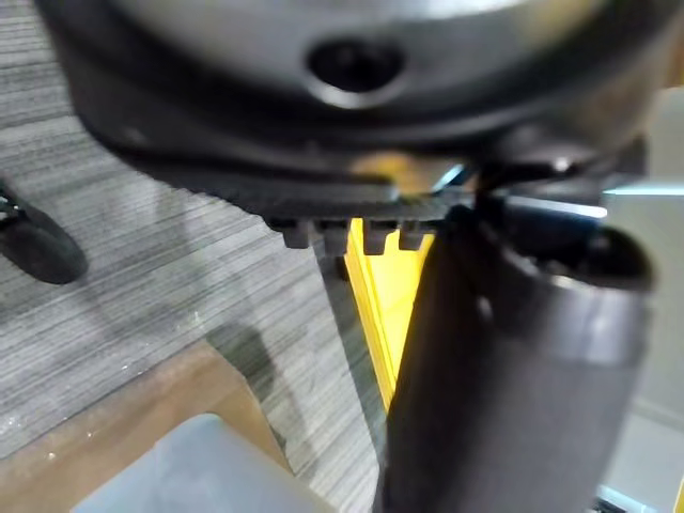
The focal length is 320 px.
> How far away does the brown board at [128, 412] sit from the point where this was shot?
around 49.1 centimetres
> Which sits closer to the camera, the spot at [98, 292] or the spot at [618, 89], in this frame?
the spot at [618, 89]
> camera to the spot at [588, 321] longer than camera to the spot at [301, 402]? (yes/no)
no
